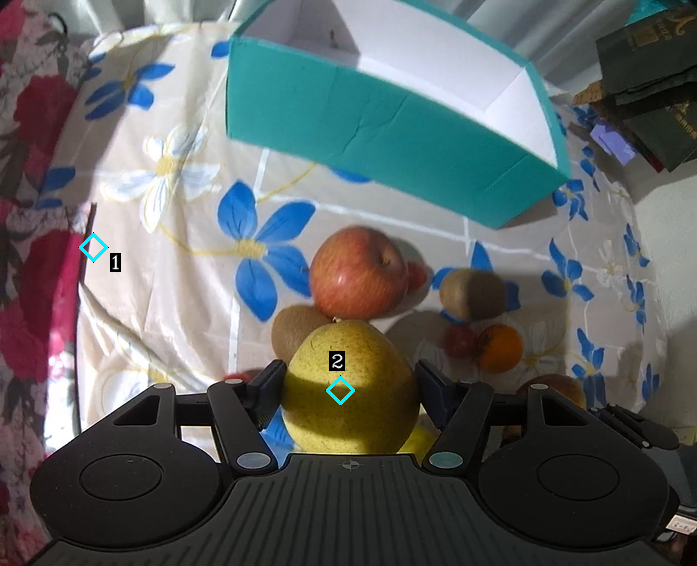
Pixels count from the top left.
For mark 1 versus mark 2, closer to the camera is mark 2.
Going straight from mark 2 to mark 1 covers 22.6 cm.
